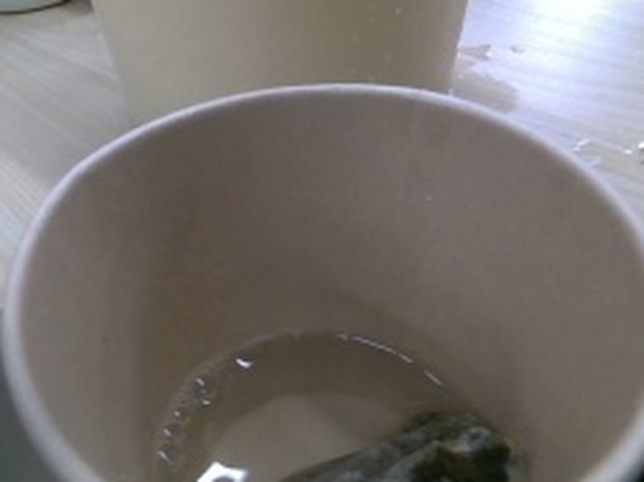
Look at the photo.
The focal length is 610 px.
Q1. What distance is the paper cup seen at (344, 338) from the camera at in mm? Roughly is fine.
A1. 148 millimetres

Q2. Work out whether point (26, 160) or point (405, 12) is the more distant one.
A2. Point (26, 160)

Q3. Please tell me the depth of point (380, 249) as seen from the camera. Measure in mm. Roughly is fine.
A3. 123 millimetres

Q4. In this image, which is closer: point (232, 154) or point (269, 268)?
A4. Point (232, 154)

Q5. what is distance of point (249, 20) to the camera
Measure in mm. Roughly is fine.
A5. 177 millimetres

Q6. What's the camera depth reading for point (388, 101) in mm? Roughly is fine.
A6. 99 millimetres

